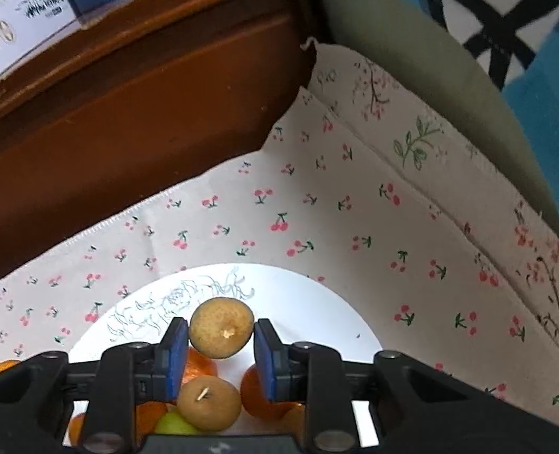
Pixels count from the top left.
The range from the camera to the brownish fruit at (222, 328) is 14.0 cm.
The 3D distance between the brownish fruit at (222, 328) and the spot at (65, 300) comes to 21.2 cm.
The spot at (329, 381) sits 8.1 cm from the camera.
